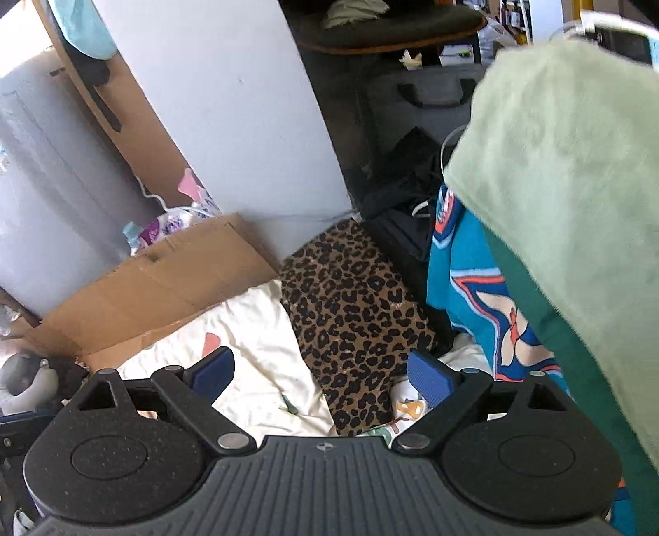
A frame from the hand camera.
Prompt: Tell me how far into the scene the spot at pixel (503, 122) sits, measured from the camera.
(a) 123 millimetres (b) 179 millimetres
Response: (b) 179 millimetres

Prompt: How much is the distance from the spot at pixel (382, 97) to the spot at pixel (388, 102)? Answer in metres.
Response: 0.016 metres

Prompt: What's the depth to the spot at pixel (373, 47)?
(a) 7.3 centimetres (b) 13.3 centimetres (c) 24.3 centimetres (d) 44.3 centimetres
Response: (d) 44.3 centimetres

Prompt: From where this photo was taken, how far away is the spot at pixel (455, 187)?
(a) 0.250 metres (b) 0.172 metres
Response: (a) 0.250 metres

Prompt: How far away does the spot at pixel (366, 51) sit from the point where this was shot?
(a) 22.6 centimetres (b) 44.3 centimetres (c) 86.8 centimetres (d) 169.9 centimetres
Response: (b) 44.3 centimetres

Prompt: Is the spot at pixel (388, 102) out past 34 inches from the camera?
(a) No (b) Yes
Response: (a) No

